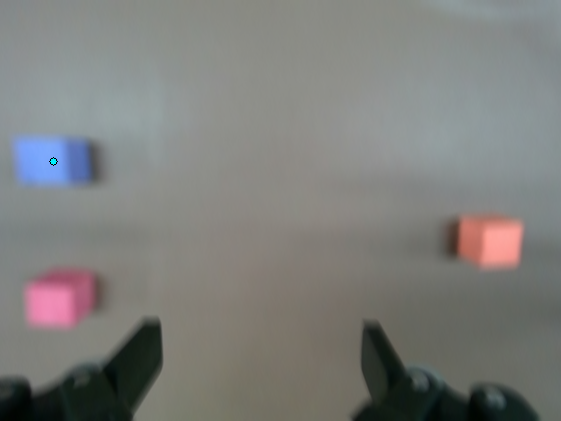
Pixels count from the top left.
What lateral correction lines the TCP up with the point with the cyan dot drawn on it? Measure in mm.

286 left

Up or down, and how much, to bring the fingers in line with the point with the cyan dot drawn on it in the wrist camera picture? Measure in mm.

106 up

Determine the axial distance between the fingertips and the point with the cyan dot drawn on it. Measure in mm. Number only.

279

